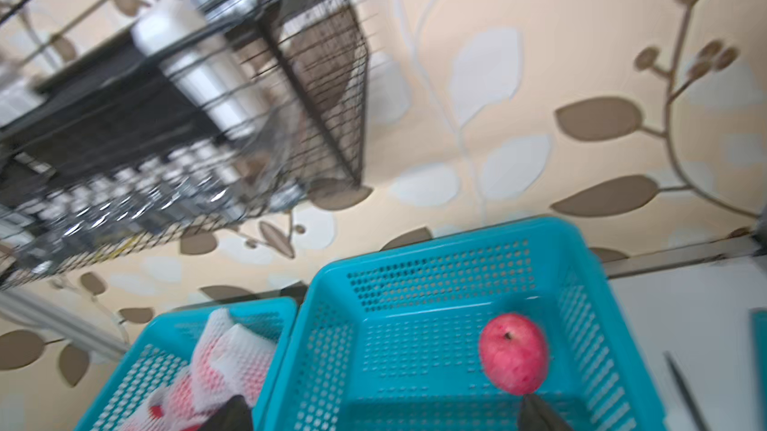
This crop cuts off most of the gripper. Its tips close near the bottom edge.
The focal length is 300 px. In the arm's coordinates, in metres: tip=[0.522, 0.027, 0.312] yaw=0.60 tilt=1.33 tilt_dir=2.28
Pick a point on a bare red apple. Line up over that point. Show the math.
Bare red apple: at (514, 348)
Spot straight below the gripper: below the image
Offset right in the image ~ 0.052 m
Offset up in the image ~ 0.126 m
Image right, in the arm's axes = (cos(yaw), sin(yaw)) = (cos(0.60), sin(0.60)) = (0.825, 0.565)
Image up, in the arm's axes = (-sin(yaw), cos(yaw)) = (-0.565, 0.825)
Move = offset right * image right + offset up * image up = 0.052 * (0.825, 0.565) + 0.126 * (-0.565, 0.825) = (-0.028, 0.133) m
Target = tip + move = (0.522, 0.027) + (-0.028, 0.133) = (0.494, 0.160) m
Length of the move = sqrt((-0.028)**2 + 0.133**2) = 0.136 m
Lined up before the move (within 0.02 m)? 0.136 >= 0.02, so no
